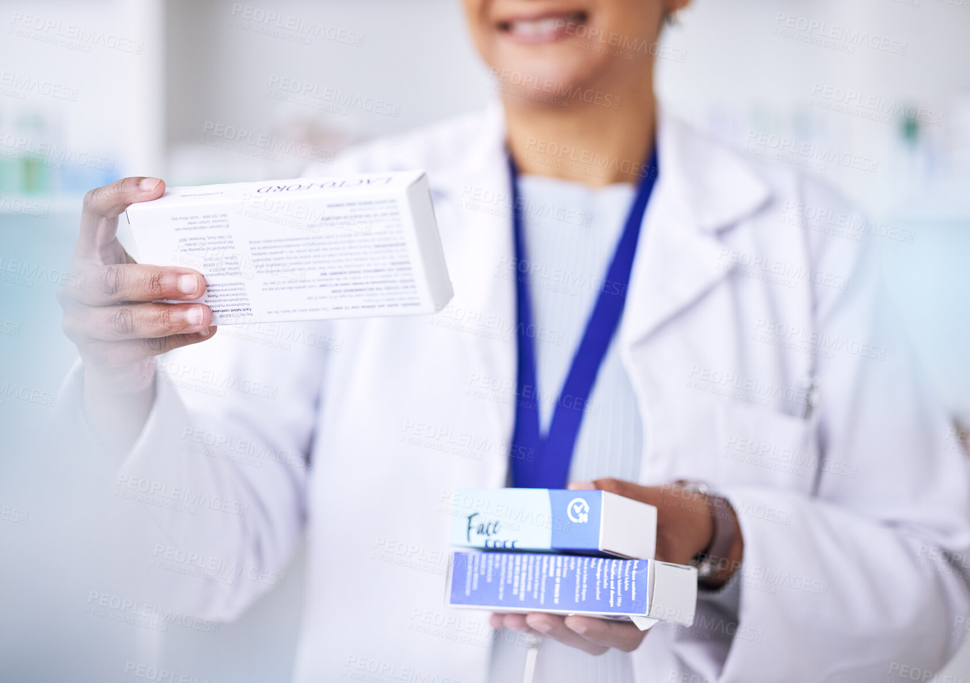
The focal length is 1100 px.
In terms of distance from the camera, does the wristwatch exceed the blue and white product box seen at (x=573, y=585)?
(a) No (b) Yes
b
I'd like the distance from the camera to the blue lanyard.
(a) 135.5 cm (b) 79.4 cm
b
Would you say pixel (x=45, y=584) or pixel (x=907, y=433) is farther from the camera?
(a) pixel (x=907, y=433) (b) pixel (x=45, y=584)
b
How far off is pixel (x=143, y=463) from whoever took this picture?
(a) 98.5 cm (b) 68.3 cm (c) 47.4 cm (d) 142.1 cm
b
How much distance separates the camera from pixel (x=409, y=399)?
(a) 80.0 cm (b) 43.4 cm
a
